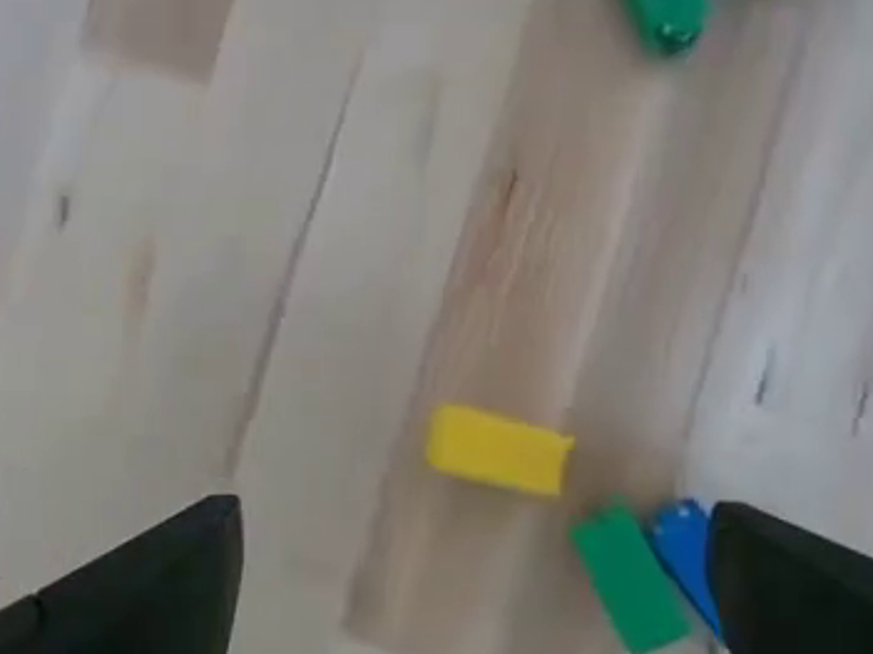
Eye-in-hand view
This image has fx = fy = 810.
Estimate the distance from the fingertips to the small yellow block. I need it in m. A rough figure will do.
~0.11m
